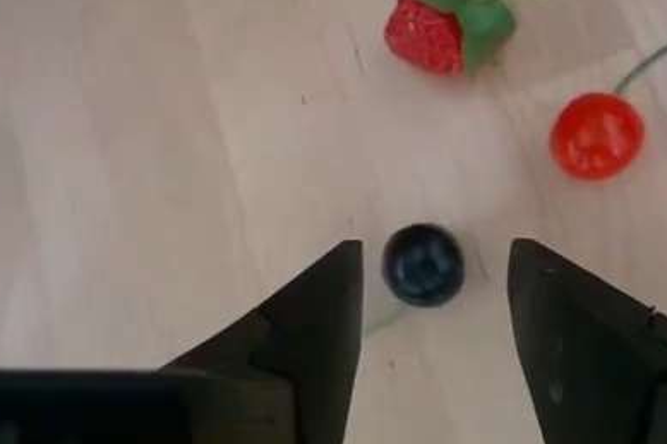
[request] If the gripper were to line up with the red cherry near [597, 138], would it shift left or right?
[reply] Right.
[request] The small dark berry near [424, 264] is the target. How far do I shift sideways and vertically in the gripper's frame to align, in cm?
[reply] 0.1 cm to the left; 2.1 cm down.
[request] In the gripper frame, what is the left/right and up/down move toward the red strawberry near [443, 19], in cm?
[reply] 0.5 cm to the right; 4.2 cm up.
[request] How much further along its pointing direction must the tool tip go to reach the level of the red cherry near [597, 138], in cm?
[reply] 4.3 cm.
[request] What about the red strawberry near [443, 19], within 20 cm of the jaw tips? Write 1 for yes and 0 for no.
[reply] 1
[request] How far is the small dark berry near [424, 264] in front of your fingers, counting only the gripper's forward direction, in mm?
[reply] 39 mm.
